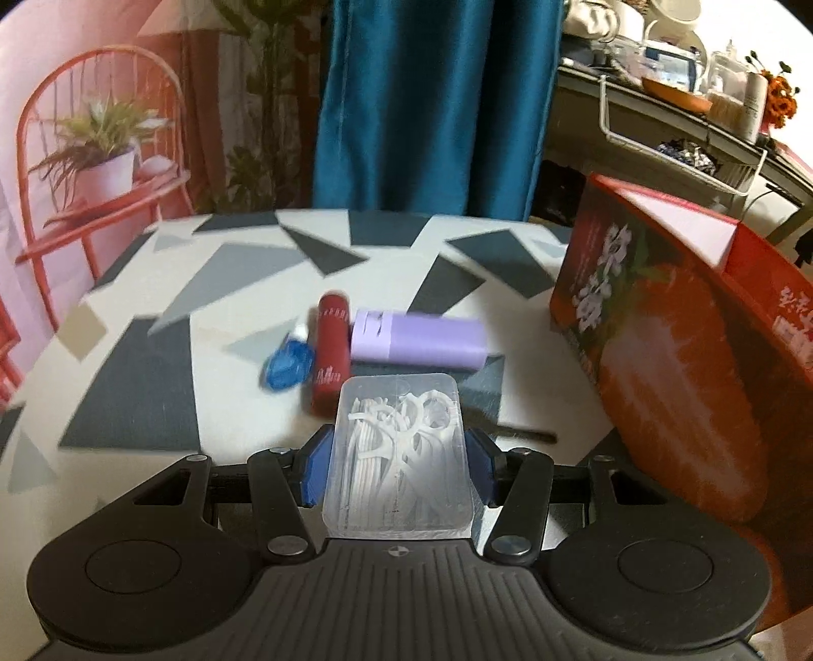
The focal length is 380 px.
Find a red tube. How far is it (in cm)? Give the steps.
Position in the image: (332, 351)
Endpoints: (315, 353), (350, 356)
Size in the image = sqrt((350 - 315)^2 + (356 - 353)^2) = 35 px
True size: about 2.1 cm
Distance from the camera = focal length * true size / size in the image = 380 * 2.1 / 35 = 22.8 cm
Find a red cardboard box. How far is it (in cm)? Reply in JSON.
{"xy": [686, 366], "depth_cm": 15.1}
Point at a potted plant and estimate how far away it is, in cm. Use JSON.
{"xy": [102, 158], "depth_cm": 50.0}
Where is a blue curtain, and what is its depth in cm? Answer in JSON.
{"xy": [432, 102], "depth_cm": 36.8}
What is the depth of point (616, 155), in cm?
90.9
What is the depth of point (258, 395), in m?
0.214
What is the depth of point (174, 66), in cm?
53.4
